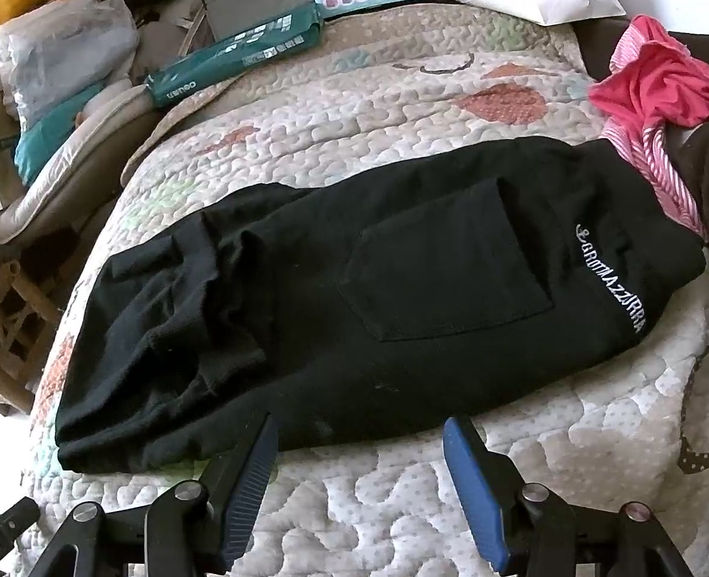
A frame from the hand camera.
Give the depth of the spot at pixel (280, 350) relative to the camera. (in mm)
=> 174
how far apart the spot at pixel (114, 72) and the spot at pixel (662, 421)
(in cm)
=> 103.6
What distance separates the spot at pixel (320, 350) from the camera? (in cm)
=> 17.2
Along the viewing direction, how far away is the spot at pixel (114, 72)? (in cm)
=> 62.1
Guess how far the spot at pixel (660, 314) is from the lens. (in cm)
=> 13.3
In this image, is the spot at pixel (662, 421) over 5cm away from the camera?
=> yes
